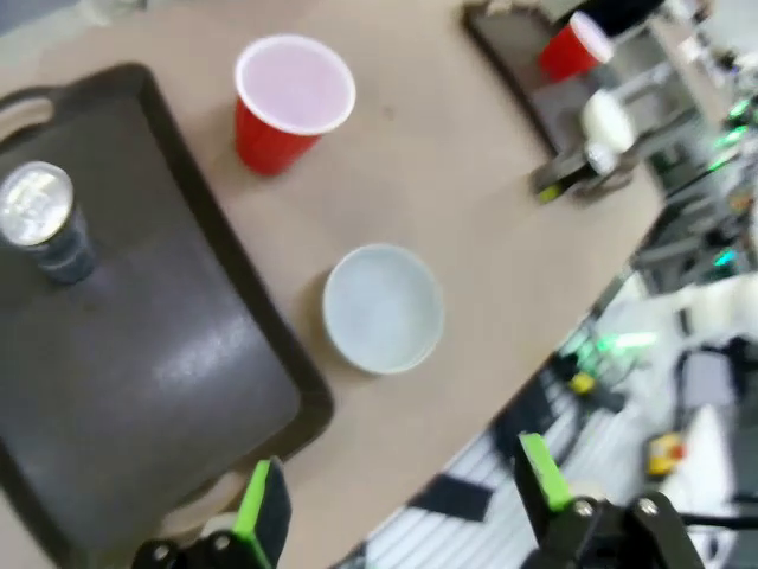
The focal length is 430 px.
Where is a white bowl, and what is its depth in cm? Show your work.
Location: (385, 308)
Edge pixels: (383, 244), (383, 375)
Span in pixels = 375 - 244 = 131 px
Actual span ~ 12.2 cm
Distance from the camera = focal length * actual span / span in pixels = 430 * 12.2 / 131 = 40.0 cm
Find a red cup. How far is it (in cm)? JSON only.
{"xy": [290, 100], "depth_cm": 31.2}
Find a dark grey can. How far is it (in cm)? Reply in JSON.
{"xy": [46, 227], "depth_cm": 18.3}
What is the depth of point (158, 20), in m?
0.314
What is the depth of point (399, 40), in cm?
46.3
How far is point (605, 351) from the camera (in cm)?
83.5
